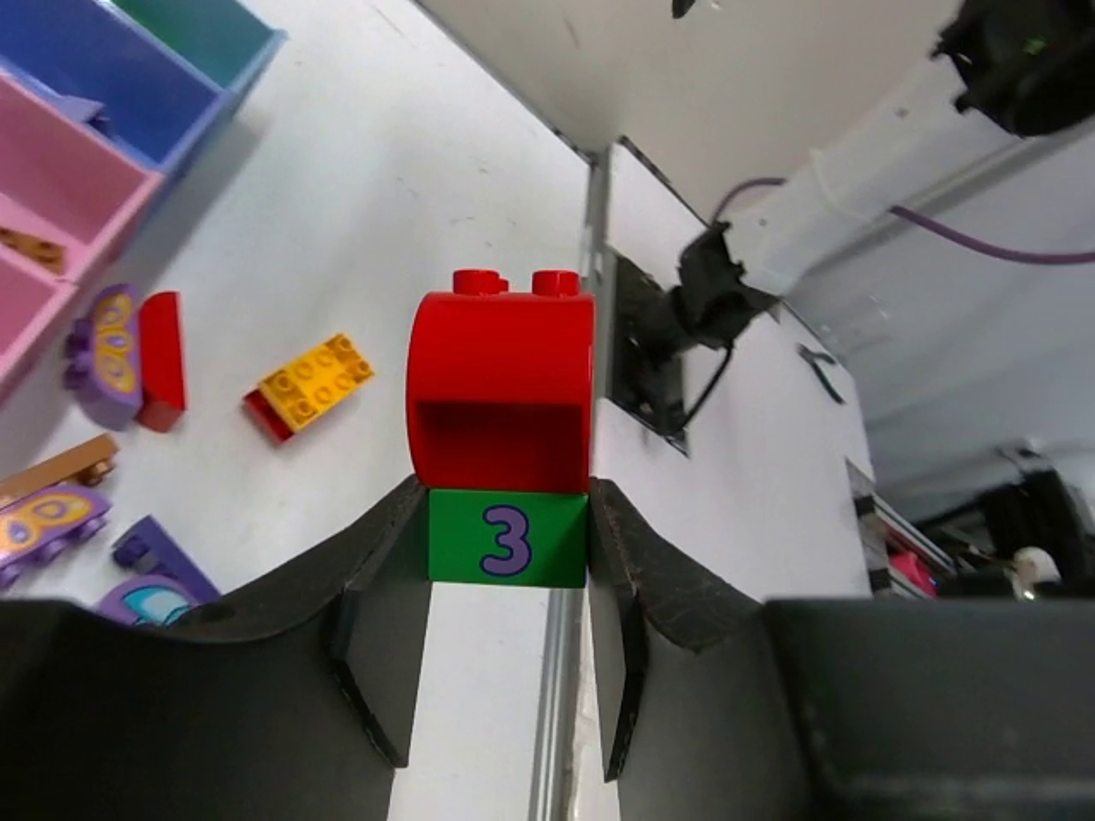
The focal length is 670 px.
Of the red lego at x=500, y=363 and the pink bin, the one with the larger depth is the pink bin.
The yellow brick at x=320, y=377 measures 3.1cm across.
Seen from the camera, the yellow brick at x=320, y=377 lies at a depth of 36.4cm.
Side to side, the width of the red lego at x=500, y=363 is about 3.1cm.
